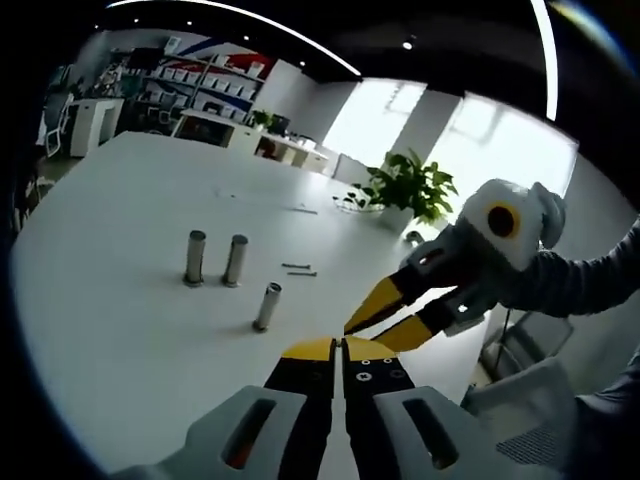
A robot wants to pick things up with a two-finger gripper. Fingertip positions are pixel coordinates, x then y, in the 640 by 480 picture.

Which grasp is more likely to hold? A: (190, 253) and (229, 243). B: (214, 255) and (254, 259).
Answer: B

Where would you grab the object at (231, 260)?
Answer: [[219, 256], [251, 265]]

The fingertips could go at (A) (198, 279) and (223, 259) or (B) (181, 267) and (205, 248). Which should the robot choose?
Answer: B

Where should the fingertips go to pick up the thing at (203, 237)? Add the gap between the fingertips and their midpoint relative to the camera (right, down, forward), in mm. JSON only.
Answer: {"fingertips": [[183, 265], [204, 250]], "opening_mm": 40, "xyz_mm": [-154, 14, 198]}

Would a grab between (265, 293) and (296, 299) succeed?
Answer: No

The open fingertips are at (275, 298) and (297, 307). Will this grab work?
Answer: No

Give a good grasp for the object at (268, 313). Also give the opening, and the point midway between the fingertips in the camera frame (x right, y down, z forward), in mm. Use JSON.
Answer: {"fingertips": [[250, 291], [285, 325]], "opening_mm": 52, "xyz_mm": [-67, 64, 199]}

